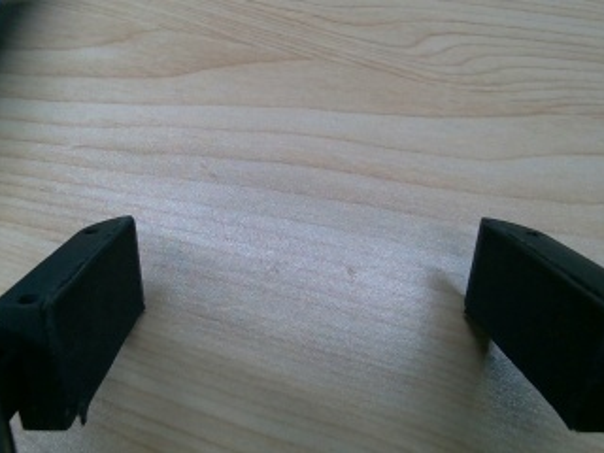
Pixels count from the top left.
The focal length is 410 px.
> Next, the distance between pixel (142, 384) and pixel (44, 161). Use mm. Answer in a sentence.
My estimate is 72 mm.
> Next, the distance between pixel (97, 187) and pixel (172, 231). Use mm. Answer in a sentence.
My estimate is 27 mm.
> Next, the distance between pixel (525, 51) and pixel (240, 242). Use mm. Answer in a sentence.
My estimate is 121 mm.
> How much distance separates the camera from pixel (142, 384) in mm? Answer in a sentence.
Pixel (142, 384) sits about 91 mm away.
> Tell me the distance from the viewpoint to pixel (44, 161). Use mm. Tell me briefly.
Roughly 115 mm from the viewpoint.
